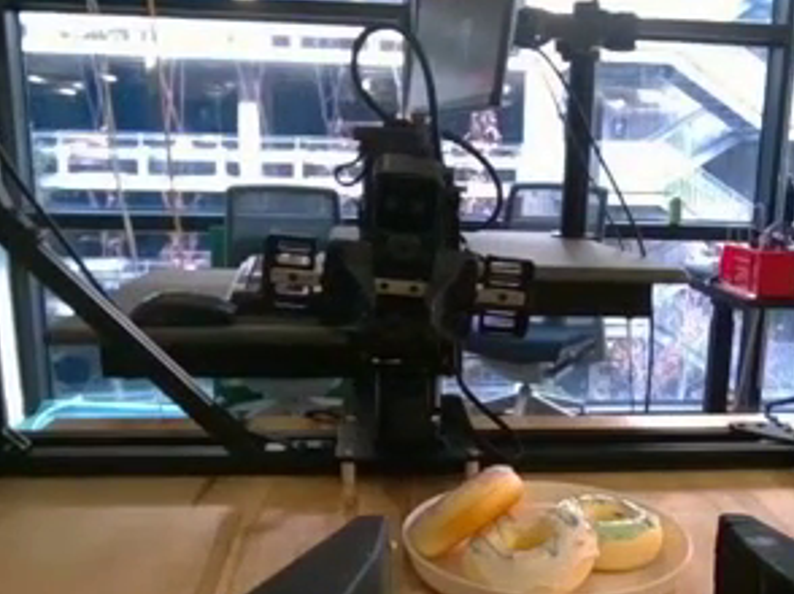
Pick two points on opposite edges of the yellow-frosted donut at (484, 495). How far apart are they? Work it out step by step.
Actual size: about 8.2 cm
Edge pixels: (415, 547), (518, 474)
Apparent size = sqrt((518 - 415)^2 + (547 - 474)^2) = 126 px
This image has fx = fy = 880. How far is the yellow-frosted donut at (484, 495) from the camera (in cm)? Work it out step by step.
Depth = focal length * actual size / apparent size = 880 * 8.2 / 126 = 57.3 cm
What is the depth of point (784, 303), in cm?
237.3
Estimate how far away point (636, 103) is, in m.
3.437
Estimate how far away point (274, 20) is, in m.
3.241
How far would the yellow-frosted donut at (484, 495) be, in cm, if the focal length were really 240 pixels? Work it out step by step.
Depth = focal length * actual size / apparent size = 240 * 8.2 / 126 = 15.6 cm
